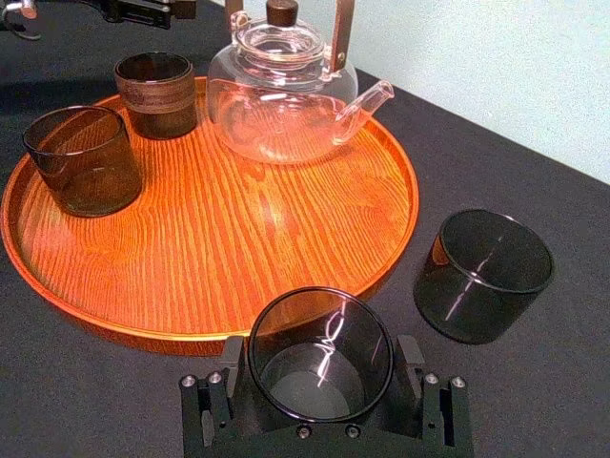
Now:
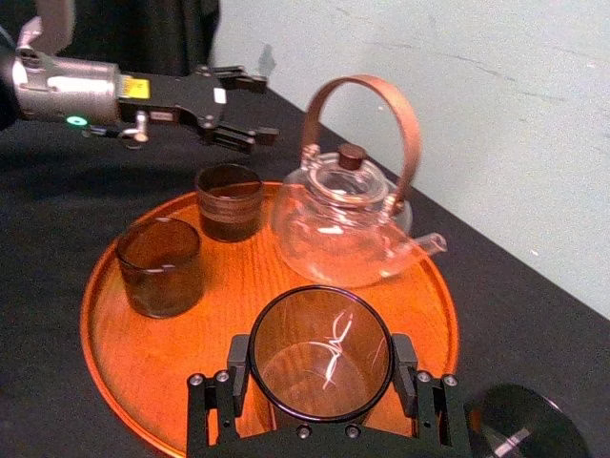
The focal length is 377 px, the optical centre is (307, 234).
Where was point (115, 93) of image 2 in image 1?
out of view
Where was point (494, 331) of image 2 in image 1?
[454, 188]
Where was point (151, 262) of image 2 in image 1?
[76, 163]
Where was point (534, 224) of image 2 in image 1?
[486, 84]
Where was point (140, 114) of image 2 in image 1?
out of view
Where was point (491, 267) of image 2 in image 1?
[447, 134]
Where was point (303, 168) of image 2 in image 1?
[233, 42]
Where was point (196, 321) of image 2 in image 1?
[139, 215]
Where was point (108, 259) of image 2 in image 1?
[26, 167]
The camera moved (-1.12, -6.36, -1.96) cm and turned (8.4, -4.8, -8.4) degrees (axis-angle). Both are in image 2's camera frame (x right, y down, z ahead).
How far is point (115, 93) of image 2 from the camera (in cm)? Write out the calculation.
In image 1: out of view, so can't triangulate
Depth: about 33.9 cm
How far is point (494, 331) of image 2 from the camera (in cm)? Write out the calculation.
In image 1: (454, 188)
Lens distortion: small
With the camera's turn undone = (454, 188) rotated by (-8.4, 4.8, 8.4) degrees = (492, 268)
Parallax in y = 268 - 331 = -63 px
Pixels from centre = 268 - 234 = 34 px
Depth = (focal length * move down - pixels from centre * move ahead) / parallax = (377 * (-6.36) - 34 * (-1.96)) / (-63) = (-2397.72 - (-66.64)) / (-63) = -2331.08 / (-63) = 37.0 cm
